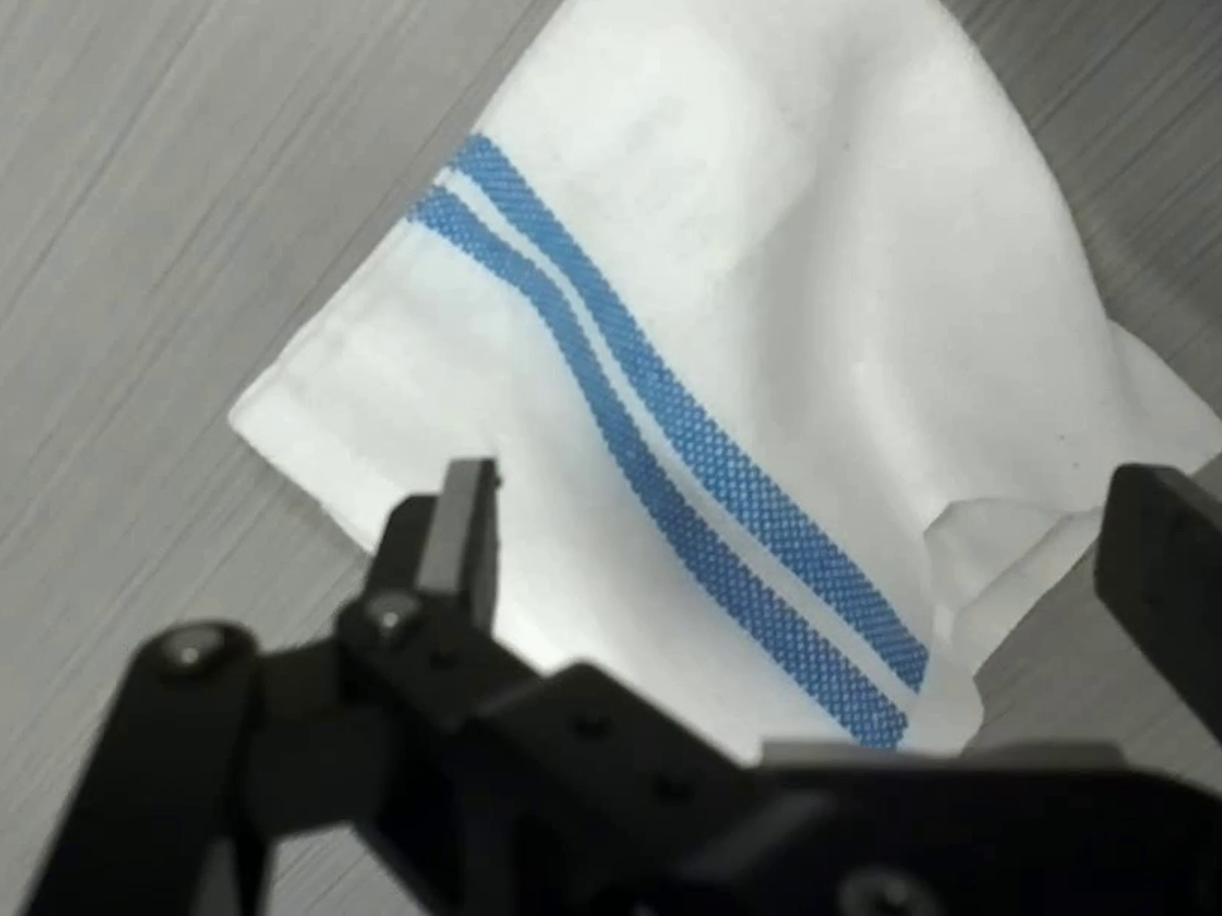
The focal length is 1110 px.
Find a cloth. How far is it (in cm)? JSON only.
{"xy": [724, 300], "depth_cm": 19.3}
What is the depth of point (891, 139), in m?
0.19
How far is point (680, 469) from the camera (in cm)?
19.9
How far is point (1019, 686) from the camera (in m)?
0.27
